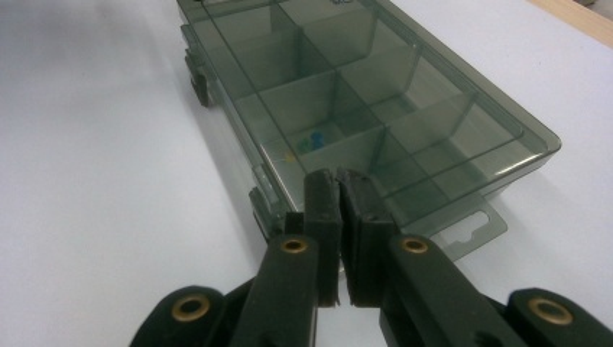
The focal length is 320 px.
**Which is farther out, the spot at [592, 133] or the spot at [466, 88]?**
spot at [592, 133]

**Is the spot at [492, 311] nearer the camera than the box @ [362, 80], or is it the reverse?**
spot at [492, 311]

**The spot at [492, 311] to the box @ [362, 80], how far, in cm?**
16.6

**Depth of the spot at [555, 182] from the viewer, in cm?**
19.2

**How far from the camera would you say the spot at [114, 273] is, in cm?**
15.2

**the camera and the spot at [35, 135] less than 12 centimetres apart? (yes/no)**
No

